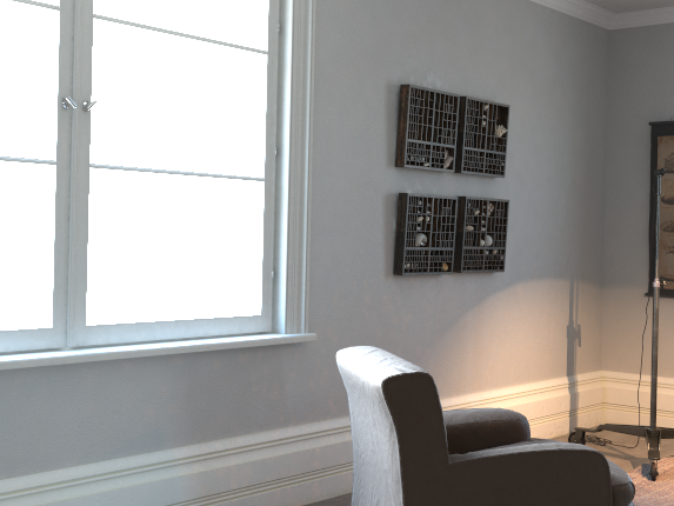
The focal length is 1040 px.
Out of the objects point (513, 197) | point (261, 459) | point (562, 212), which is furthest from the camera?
point (562, 212)

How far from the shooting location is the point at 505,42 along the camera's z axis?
6.12m

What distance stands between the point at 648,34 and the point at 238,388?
4114 mm

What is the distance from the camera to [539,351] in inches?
258

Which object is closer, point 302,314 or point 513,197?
point 302,314

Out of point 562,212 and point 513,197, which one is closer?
point 513,197

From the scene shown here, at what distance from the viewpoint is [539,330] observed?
21.4 ft

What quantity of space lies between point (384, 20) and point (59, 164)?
210 cm

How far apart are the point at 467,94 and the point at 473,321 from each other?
1.26 metres

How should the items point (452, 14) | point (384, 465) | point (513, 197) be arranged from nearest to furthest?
point (384, 465), point (452, 14), point (513, 197)

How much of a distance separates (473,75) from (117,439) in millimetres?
3025

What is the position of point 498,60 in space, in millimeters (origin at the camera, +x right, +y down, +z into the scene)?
(918, -1103, 6059)

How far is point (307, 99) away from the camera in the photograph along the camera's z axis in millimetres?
4686

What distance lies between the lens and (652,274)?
23.0 ft

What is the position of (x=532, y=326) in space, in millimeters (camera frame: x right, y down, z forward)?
(1177, 444, 6465)

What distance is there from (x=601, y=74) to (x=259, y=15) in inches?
126

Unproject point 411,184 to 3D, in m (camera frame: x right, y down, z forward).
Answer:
(0.38, -0.35, 5.41)

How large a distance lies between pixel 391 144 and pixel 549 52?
180cm

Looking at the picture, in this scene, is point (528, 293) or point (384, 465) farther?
point (528, 293)

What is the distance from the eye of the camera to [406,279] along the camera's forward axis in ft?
17.7

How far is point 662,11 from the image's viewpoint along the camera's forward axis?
22.7 feet

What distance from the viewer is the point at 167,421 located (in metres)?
4.11

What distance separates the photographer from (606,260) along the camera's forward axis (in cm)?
722
